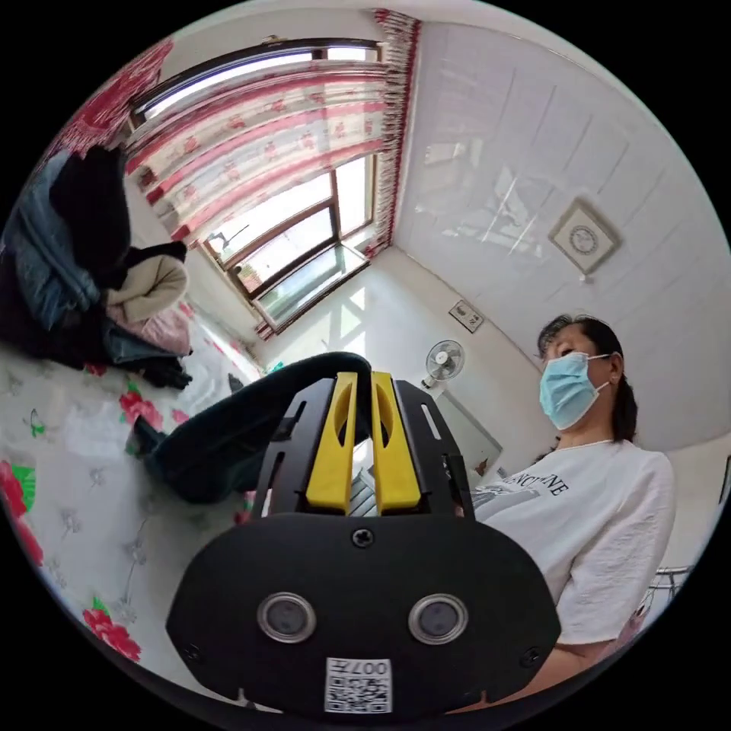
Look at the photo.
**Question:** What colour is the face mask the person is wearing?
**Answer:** The face mask is light blue.

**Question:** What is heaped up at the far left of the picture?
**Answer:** A pile of clothes

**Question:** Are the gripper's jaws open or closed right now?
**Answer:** The gripper is nearly closed, with only a narrow gap between its jaws.

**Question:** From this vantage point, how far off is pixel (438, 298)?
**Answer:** About 2.62 m.

